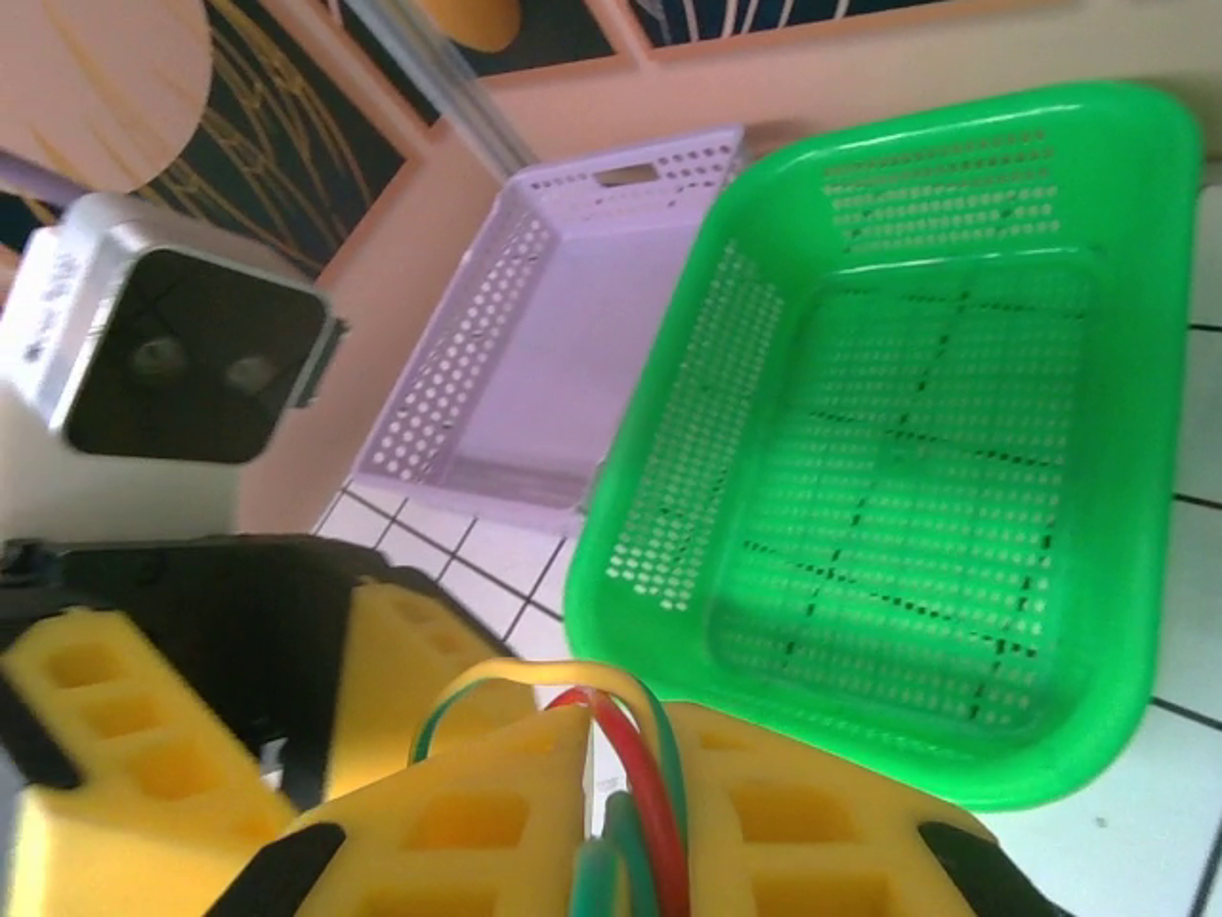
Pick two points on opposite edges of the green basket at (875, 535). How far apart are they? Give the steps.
Real size ≈ 28.1 cm
Opposite edges: (671, 307), (1170, 487)
Size in the image = sqrt((1170 - 671)^2 + (487 - 307)^2) = 530 px
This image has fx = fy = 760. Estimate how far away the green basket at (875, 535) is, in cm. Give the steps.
Depth = focal length * real size / size in the image = 760 * 28.1 / 530 = 40.3 cm
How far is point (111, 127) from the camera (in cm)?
63.0
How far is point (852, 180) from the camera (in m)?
0.487
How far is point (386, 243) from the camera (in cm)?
81.8
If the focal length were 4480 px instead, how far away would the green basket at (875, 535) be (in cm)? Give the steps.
Depth = focal length * real size / size in the image = 4480 * 28.1 / 530 = 237.5 cm
